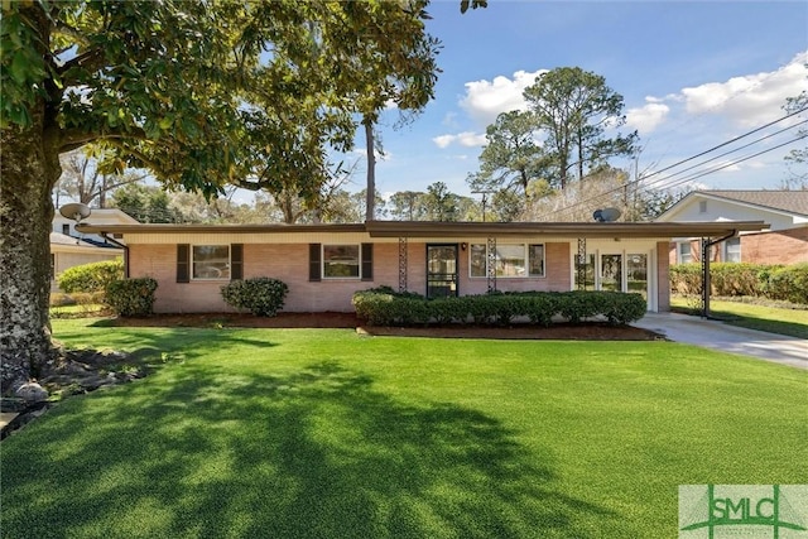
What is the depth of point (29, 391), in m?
4.453
